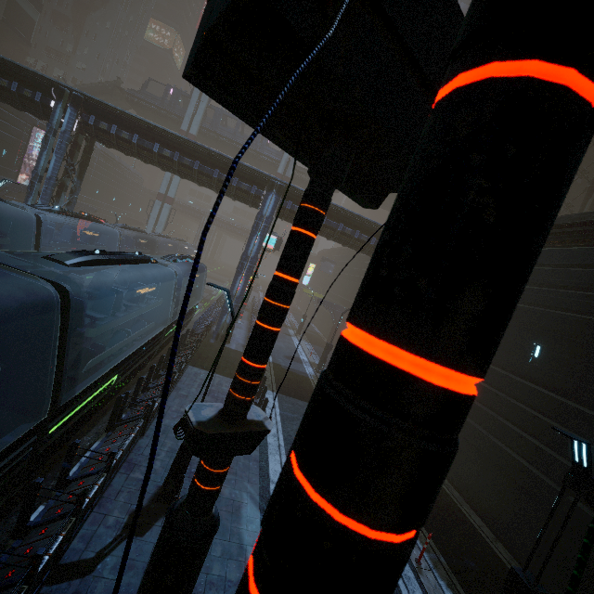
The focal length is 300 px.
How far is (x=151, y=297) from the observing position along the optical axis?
40.3ft

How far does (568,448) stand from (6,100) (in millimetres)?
34087

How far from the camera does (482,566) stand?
9.62 m

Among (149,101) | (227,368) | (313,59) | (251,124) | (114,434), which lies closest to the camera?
(313,59)

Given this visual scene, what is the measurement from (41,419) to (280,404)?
1098 cm

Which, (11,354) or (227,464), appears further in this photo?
(11,354)

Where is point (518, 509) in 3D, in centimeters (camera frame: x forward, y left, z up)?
(1118, -833, -798)

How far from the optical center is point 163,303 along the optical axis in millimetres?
13898

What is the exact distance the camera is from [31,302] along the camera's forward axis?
5598 mm

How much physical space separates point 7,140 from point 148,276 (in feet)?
101

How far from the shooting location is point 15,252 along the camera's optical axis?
1358cm

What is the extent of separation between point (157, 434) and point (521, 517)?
15498 mm

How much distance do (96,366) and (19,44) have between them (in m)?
67.9

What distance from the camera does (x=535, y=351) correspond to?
12.5m

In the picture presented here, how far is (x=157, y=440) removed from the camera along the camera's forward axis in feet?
2.61

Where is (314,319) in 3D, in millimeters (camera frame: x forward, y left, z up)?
(48219, -2788, -3692)

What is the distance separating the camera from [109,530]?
254 inches

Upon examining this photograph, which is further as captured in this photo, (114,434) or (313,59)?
(114,434)

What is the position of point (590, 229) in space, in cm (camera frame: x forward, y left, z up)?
(1262, -1248, 286)

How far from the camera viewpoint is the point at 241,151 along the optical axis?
2.81ft

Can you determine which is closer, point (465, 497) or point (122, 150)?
point (465, 497)

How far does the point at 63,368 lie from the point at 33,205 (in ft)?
42.3

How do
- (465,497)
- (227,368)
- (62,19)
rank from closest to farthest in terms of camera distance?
(465,497), (227,368), (62,19)
